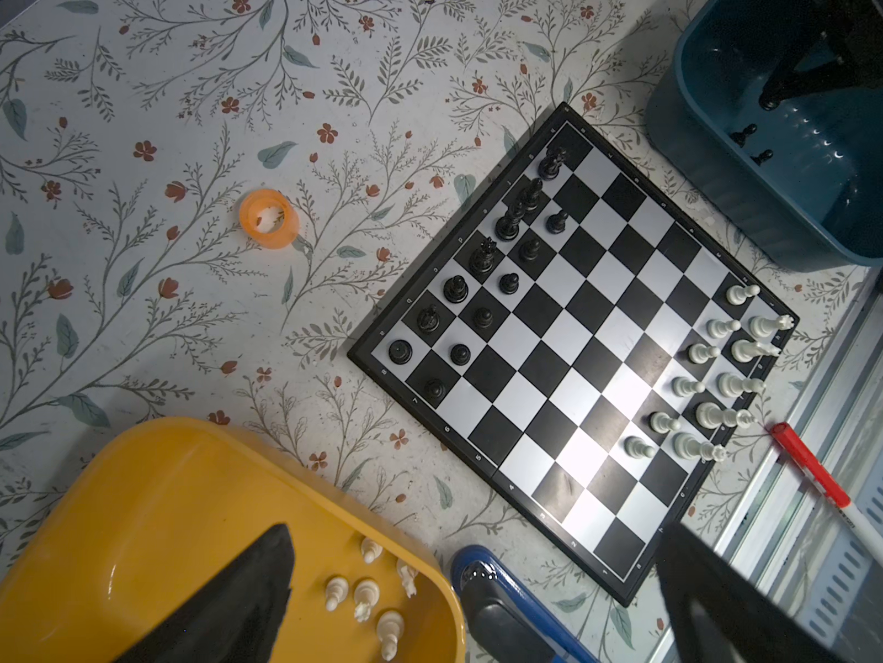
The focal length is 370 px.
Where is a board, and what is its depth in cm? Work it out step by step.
Location: (579, 355)
Edge pixels: (482, 477), (705, 231)
Size in the image = √((705 − 482)² + (477 − 231)²) = 332 px
True size ≈ 28.0 cm
Depth = focal length × true size ÷ size in the image = 370 × 28.0 ÷ 332 = 31.2 cm
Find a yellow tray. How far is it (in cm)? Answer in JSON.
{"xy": [185, 489], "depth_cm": 26.9}
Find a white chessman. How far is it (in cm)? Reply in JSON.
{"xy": [762, 325], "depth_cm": 32.1}
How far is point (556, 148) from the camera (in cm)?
32.3
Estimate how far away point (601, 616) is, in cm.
29.9
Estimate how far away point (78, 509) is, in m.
0.213
